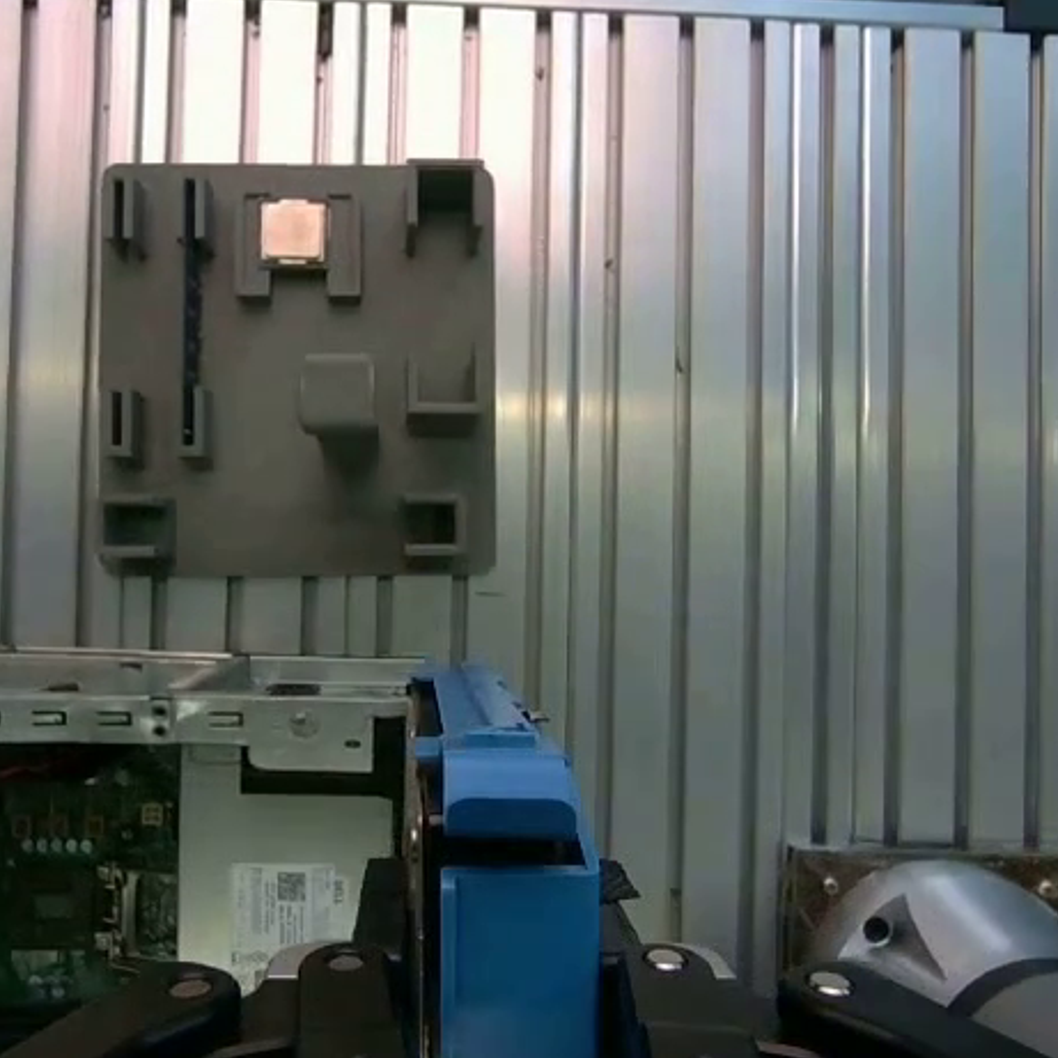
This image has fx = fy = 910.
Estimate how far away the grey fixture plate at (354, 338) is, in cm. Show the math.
Real size ≈ 21.7 cm
Edge pixels: (297, 166), (297, 574)
Size in pixels = 574 - 166 = 408 px
Distance = focal length * real size / size in pixels = 910 * 21.7 / 408 = 48.4 cm
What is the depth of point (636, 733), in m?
0.488
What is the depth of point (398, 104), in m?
0.494
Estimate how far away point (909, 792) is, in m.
0.492
